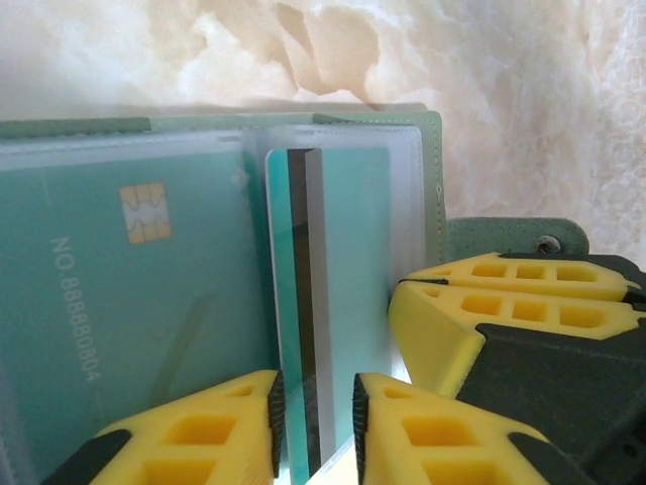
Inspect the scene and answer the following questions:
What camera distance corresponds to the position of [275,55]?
10.2 centimetres

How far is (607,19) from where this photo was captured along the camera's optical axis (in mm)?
265

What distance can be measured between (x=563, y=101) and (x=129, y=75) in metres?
0.244

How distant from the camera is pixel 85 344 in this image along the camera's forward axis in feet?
0.235

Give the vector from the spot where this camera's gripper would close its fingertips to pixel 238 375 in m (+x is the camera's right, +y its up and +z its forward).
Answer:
(-0.019, 0.004, -0.001)

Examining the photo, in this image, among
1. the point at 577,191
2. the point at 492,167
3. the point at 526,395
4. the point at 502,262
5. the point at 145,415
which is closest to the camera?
the point at 145,415

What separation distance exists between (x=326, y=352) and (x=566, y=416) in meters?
0.059

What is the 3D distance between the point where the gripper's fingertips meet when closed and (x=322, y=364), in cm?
1.4

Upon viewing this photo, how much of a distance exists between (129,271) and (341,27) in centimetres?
9.1

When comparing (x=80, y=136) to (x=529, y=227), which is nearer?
(x=80, y=136)

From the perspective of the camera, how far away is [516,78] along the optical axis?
0.189m

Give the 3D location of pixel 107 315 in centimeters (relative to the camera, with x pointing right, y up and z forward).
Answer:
(-3.9, -1.3, 7.3)

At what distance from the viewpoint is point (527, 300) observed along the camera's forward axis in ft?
0.351

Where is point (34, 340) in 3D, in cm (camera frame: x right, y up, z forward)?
(-4.8, -1.6, 6.7)

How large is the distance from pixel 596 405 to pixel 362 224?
70mm

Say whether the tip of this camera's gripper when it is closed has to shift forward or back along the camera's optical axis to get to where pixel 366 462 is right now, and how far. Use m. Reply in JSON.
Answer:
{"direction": "back", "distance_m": 0.018}

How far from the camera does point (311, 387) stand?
0.105m

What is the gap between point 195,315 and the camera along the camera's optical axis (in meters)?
0.085

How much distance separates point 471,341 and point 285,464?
56mm

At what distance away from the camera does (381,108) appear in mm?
130

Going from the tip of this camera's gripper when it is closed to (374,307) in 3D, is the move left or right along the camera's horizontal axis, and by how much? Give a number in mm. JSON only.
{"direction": "right", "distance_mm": 18}

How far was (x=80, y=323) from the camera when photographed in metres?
0.071

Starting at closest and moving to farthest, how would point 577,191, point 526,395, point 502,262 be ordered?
point 526,395
point 502,262
point 577,191

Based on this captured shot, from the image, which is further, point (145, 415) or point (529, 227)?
point (529, 227)

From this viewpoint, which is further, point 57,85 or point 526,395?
point 526,395

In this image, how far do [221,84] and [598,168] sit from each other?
29.9 centimetres

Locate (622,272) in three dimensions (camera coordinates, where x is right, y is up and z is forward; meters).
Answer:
(0.089, -0.008, 0.115)
